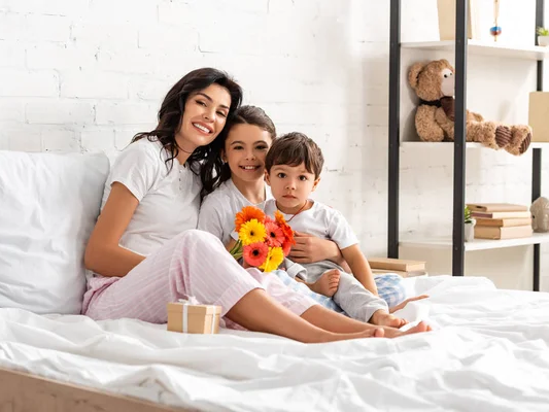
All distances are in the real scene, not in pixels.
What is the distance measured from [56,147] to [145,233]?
434 mm

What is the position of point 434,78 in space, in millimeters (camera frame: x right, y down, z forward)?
(647, -516, 3666)

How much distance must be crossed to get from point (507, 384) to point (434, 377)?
12 centimetres

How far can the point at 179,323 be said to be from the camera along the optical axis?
6.48ft

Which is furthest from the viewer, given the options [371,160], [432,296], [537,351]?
[371,160]

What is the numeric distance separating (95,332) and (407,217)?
6.90 feet

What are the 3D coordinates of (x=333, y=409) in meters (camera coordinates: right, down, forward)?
(0.09, 0.33, 1.44)

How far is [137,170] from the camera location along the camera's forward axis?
2440mm

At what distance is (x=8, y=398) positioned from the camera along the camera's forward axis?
1.78m

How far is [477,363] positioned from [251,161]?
118cm

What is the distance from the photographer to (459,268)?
11.3 ft

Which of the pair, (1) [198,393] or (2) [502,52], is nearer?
(1) [198,393]

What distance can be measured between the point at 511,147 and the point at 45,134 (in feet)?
6.34

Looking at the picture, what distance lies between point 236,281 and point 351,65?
180cm

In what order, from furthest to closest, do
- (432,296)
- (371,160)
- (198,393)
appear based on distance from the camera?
1. (371,160)
2. (432,296)
3. (198,393)

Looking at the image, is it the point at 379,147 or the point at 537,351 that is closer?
the point at 537,351

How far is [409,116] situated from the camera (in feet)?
12.3

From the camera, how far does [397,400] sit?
147 centimetres

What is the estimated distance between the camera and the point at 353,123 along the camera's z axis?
365cm

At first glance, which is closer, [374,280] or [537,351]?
[537,351]

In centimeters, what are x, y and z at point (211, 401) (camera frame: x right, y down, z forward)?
(-10, 32, 147)

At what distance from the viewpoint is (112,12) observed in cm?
282

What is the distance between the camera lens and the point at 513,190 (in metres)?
4.25
